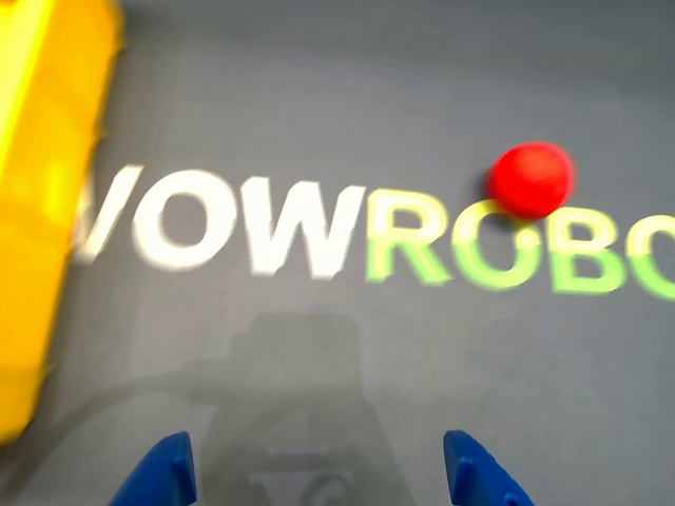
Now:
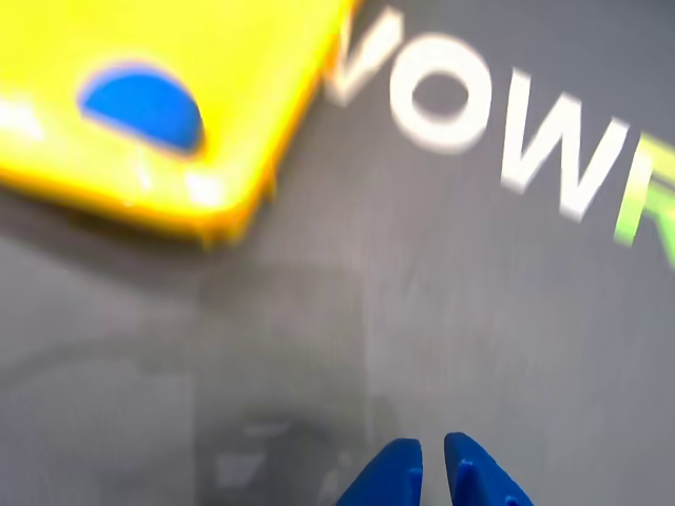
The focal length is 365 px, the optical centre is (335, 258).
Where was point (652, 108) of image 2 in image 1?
[380, 152]
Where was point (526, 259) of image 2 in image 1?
[292, 337]
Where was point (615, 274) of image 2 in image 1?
[373, 317]
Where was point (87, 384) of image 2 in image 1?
out of view
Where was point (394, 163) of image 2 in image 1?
[153, 298]
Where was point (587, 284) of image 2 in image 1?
[350, 336]
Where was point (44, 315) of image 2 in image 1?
out of view
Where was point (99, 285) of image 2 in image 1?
out of view
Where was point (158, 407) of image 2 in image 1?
out of view
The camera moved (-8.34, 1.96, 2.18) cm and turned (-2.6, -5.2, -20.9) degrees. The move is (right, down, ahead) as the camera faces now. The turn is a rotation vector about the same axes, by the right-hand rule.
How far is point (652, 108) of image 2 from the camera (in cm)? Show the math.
In image 1: (380, 152)
Lens distortion: small
Without the rotation = (380, 152) rotated by (2.6, 5.2, 20.9) degrees = (454, 162)
Disparity in x = 454 - 652 = -198 px
Pixels from centre = 454 - 335 = 119 px
Depth = (focal length · move right - pixels from centre · move ahead) / disparity = (365 · (-8.34) - 119 · 2.18) / (-198) = (-3044.1 - 259.42) / (-198) = -3303.52 / (-198) = 16.7 cm
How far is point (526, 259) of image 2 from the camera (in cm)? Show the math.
In image 1: (292, 337)
Lens distortion: small
Without the rotation = (292, 337) rotated by (2.6, 5.2, 20.9) degrees = (303, 305)
Disparity in x = 303 - 526 = -223 px
Pixels from centre = 303 - 335 = -32 px
Depth = (focal length · move right - pixels from centre · move ahead) / disparity = (365 · (-8.34) - (-32) · 2.18) / (-223) = (-3044.1 - (-69.76)) / (-223) = -2974.34 / (-223) = 13.3 cm
